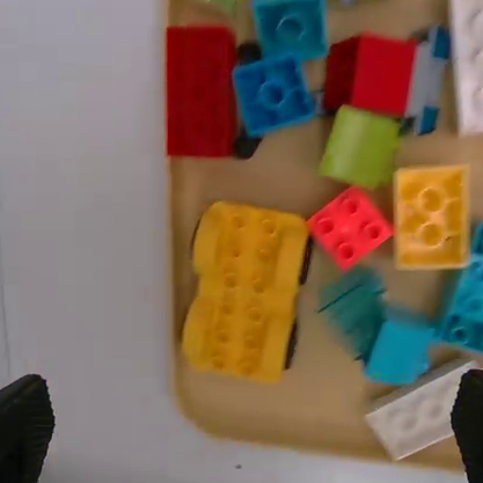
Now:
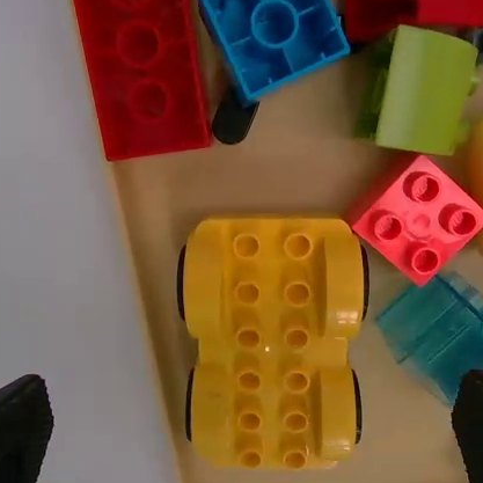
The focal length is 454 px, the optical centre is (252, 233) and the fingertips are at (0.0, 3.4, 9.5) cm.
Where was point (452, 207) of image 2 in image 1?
[368, 221]
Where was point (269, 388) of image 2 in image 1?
[237, 318]
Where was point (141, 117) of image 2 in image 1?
[191, 133]
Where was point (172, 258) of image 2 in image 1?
[195, 225]
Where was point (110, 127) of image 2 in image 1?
[172, 135]
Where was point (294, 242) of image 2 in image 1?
[266, 225]
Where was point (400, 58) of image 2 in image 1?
[341, 124]
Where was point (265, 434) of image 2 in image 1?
[230, 349]
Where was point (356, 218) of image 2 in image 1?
[308, 219]
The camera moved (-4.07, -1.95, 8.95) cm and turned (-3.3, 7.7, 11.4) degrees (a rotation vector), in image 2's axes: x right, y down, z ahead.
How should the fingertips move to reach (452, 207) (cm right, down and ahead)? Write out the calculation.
Match in image 1: (368, 221)
Lens distortion: small
With the camera's turn undone = (368, 221) rotated by (3.3, -7.7, -11.4) degrees = (298, 179)
Shift in x = 298 - 452 = -154 px
Pixels from centre = 298 - 252 = 46 px
Depth = (focal length * move right - pixels from centre * move ahead) / shift = (454 * (-4.07) - 46 * 8.95) / (-154) = (-1847.78 - 411.7) / (-154) = -2259.48 / (-154) = 14.7 cm
Right of the camera = (x - centre x) * depth / focal length = (452 - 252) * 14.7 / 454 = 6.5 cm
Down from the camera = (y - centre y) * depth / focal length = (207 - 233) * 14.7 / 454 = -0.8 cm
From the fingertips = (right, down, depth) - fingertips = (6.5, -0.8, 14.7) - (0.0, 3.4, 9.5) = (6.5, -4.2, 5.2) cm
Between the fingers? no
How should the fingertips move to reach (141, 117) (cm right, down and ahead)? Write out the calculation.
Match in image 1: (191, 133)
Lens distortion: small
With the camera's turn undone = (191, 133) rotated by (3.3, -7.7, -11.4) degrees = (104, 123)
Shift in x = 104 - 141 = -37 px
Pixels from centre = 104 - 252 = -148 px
Depth = (focal length * move right - pixels from centre * move ahead) / shift = (454 * (-4.07) - (-148) * 8.95) / (-37) = (-1847.78 - (-1324.6)) / (-37) = -523.18 / (-37) = 14.1 cm
Right of the camera = (x - centre x) * depth / focal length = (141 - 252) * 14.1 / 454 = -3.4 cm
Down from the camera = (y - centre y) * depth / focal length = (117 - 233) * 14.1 / 454 = -3.6 cm
From the fingertips = (right, down, depth) - fingertips = (-3.4, -3.6, 14.1) - (0.0, 3.4, 9.5) = (-3.4, -7.0, 4.6) cm
Between the fingers? no
